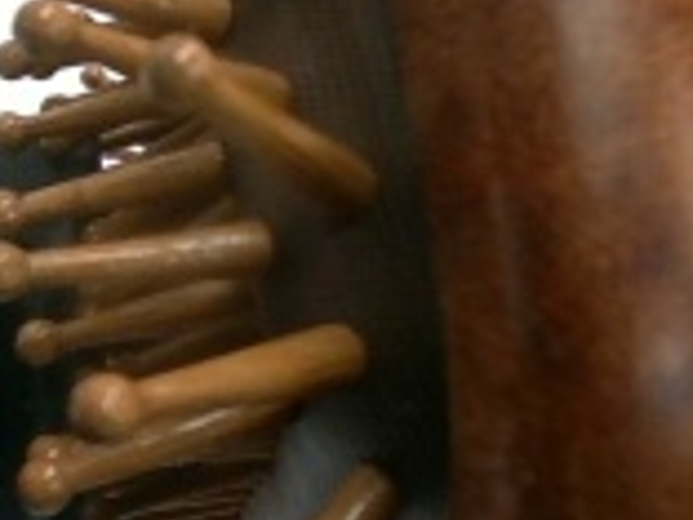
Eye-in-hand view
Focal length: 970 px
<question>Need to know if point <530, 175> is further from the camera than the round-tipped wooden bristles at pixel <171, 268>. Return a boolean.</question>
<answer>false</answer>
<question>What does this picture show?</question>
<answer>It is a blurry close-up of what looks like a hairbrush, with ball-ended wooden bristles sticking out of a dark pad beside a glossy reddish-brown surface.</answer>
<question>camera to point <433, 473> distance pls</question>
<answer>approx. 7.5cm</answer>
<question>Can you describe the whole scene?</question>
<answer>Many tan, ball-tipped pegs stick out toward the left from a dark, cushion-like pad. A shiny reddish-brown surface fills the right side. The upper left corner has a bright white patch, and the area below it on the left edge is very dark.</answer>
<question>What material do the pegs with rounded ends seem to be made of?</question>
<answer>They seem to be made of wood.</answer>
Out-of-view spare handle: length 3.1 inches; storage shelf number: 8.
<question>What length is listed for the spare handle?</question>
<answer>3.1 inches</answer>
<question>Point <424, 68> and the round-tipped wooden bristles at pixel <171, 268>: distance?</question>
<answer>approx. 3.3cm</answer>
